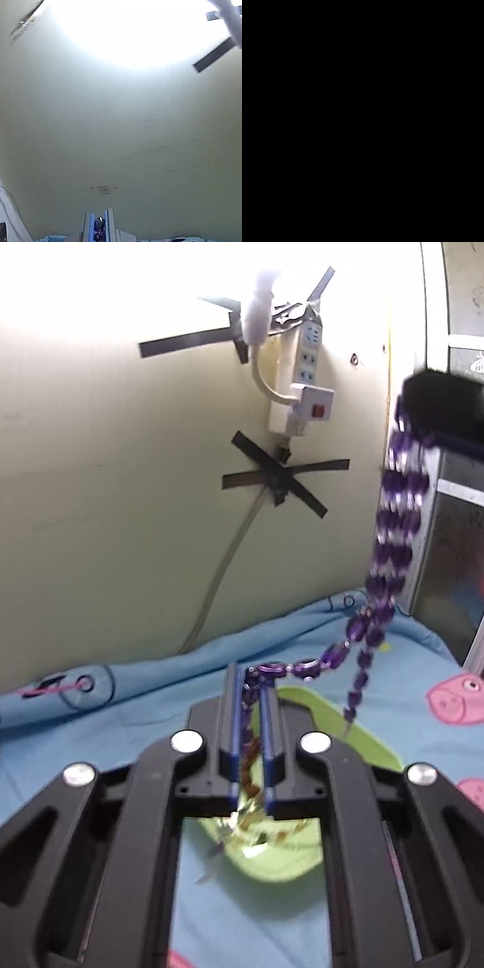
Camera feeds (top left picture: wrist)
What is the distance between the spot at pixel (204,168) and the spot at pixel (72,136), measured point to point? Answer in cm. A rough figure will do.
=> 32 cm
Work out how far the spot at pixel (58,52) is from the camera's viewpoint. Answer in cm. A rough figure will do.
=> 49 cm
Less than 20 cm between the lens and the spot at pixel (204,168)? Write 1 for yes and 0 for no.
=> 0
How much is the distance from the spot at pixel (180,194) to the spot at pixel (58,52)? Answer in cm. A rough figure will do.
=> 43 cm
